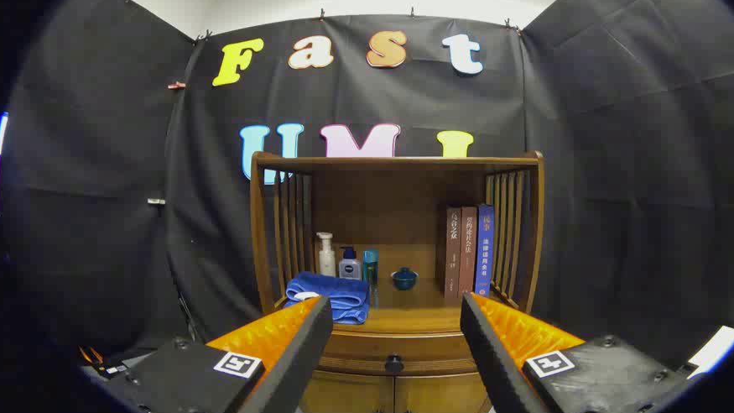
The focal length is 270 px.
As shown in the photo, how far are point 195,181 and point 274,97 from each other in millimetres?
615

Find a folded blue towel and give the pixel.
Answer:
(329, 294)

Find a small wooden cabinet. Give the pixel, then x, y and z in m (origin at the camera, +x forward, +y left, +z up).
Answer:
(398,345), at (0.467, -0.051, -0.310)

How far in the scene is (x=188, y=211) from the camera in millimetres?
1175

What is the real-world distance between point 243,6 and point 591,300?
2703 millimetres

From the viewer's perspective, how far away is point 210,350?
74 mm

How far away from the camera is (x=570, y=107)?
2.770 feet

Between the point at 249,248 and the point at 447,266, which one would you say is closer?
the point at 447,266

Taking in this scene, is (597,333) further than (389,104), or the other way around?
(389,104)

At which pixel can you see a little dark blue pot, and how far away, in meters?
[405, 279], 0.700 meters

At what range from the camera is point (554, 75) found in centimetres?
92.2

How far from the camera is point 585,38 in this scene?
2.056ft

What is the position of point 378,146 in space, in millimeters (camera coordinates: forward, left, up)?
(1143, -47, 292)

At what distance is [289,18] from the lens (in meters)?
1.231

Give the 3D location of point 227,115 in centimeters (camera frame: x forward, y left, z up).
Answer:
(118.3, 71.3, 50.1)

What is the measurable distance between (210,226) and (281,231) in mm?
778

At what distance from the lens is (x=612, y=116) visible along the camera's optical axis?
61.0 cm

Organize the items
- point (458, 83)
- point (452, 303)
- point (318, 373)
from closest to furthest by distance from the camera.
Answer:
point (318, 373), point (452, 303), point (458, 83)

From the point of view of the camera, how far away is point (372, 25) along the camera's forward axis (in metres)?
1.160

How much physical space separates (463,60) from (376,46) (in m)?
0.447
